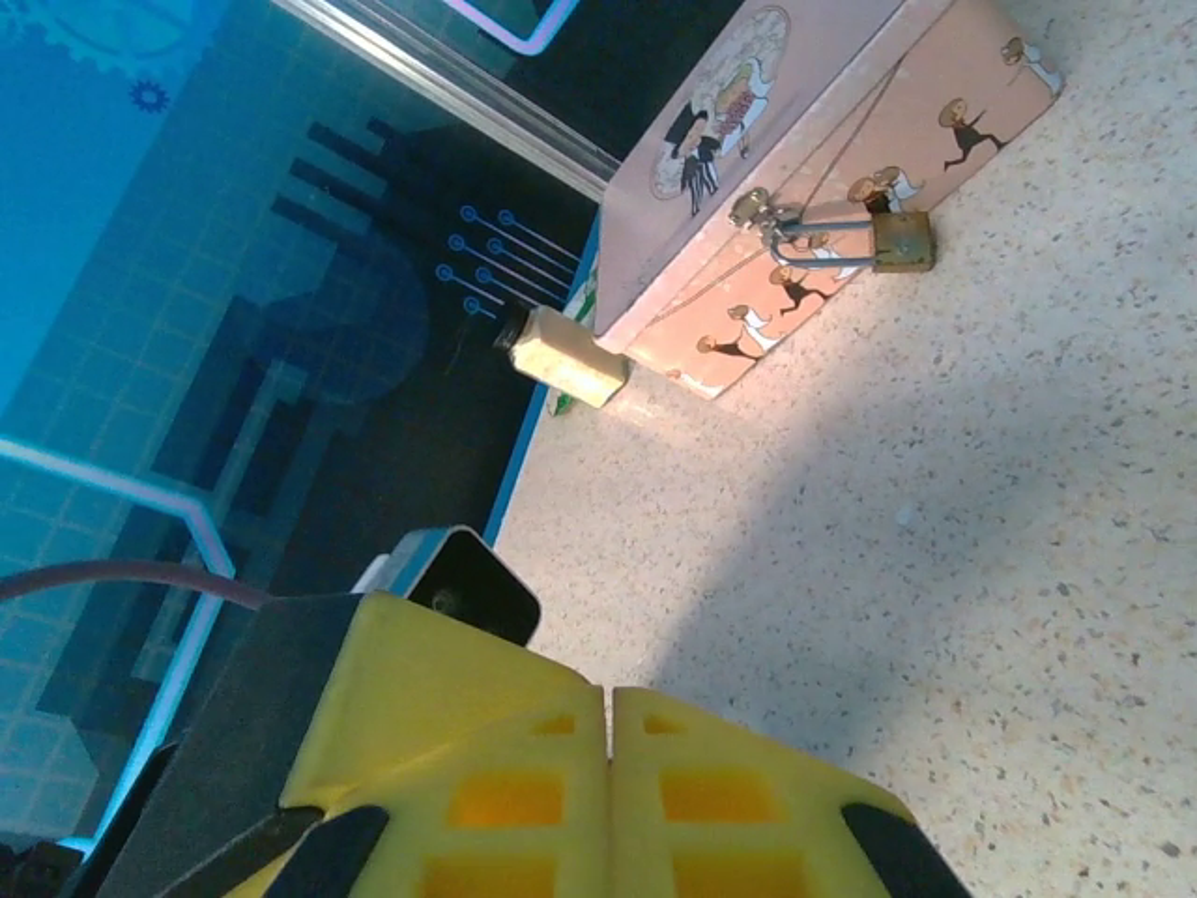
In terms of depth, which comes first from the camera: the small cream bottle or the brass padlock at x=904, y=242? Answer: The brass padlock
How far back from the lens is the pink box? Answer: 315 millimeters
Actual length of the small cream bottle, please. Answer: 101 millimeters
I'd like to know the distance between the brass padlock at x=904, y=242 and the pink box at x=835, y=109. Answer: 68 millimeters
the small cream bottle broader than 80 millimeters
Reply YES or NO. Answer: NO
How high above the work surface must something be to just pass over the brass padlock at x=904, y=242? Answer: 76 millimeters
